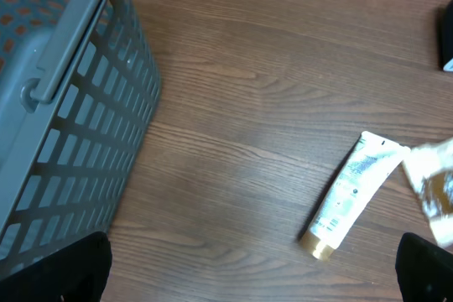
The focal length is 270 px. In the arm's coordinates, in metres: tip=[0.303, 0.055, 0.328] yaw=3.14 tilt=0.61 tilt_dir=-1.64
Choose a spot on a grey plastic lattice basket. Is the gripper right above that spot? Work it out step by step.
Grey plastic lattice basket: pixel (70, 75)
Where the gripper would land: (239, 206)
Error right in the picture: about -0.122 m
Error up in the picture: about 0.100 m
Picture right, in the arm's axes = (cos(yaw), sin(yaw)) = (cos(3.14), sin(3.14)) = (-1.000, 0.002)
Picture up, in the arm's axes = (-sin(yaw), cos(yaw)) = (-0.002, -1.000)
Move = error right * picture right + error up * picture up = -0.122 * (-1.000, 0.002) + 0.100 * (-0.002, -1.000) = (0.122, -0.100) m
Target = tip + move = (0.303, 0.055) + (0.122, -0.100) = (0.425, -0.045) m
Length of the move = sqrt(0.122^2 + (-0.100)^2) = 0.158 m
Lined up (within 0.02 m)? 0.158 >= 0.02, so no
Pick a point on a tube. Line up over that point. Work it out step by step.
Tube: pixel (378, 154)
Where the gripper would land: (239, 206)
Error right in the picture: about 0.209 m
Error up in the picture: about 0.078 m
Picture right, in the arm's axes = (cos(yaw), sin(yaw)) = (cos(3.14), sin(3.14)) = (-1.000, 0.002)
Picture up, in the arm's axes = (-sin(yaw), cos(yaw)) = (-0.002, -1.000)
Move = error right * picture right + error up * picture up = 0.209 * (-1.000, 0.002) + 0.078 * (-0.002, -1.000) = (-0.209, -0.078) m
Target = tip + move = (0.303, 0.055) + (-0.209, -0.078) = (0.094, -0.023) m
Length of the move = sqrt((-0.209)^2 + (-0.078)^2) = 0.223 m
Lined up already (within 0.02 m)? 0.223 >= 0.02, so no
